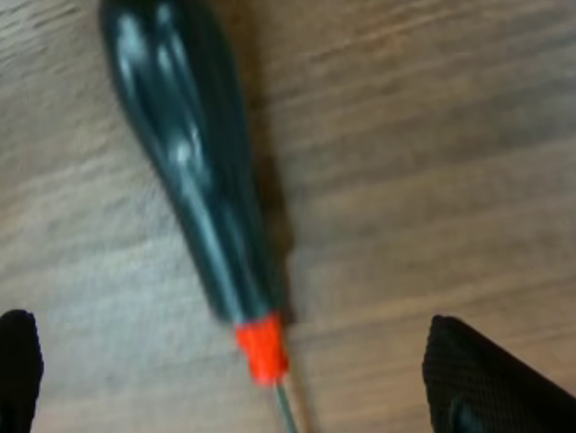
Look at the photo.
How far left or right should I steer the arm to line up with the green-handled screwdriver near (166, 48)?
1.1 centimeters left
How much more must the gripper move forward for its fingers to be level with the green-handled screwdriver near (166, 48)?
1.9 centimeters
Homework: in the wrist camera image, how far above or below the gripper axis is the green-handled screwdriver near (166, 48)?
4.6 centimeters up
